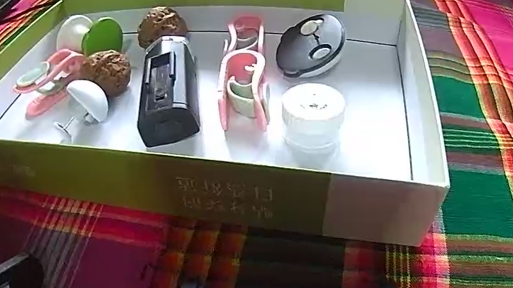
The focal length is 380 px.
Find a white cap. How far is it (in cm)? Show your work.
Position in the image: (312, 114)
Endpoints: (282, 117), (343, 117)
Apparent size = 343 - 282 = 61 px
Actual size ≈ 2.5 cm
Distance = focal length * actual size / apparent size = 380 * 2.5 / 61 = 15.6 cm
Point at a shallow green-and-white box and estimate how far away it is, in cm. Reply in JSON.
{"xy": [189, 192], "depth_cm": 13.0}
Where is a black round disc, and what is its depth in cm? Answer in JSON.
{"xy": [310, 45], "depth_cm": 19.1}
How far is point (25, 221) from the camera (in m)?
0.146
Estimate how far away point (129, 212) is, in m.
0.149
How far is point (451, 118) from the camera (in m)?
0.184
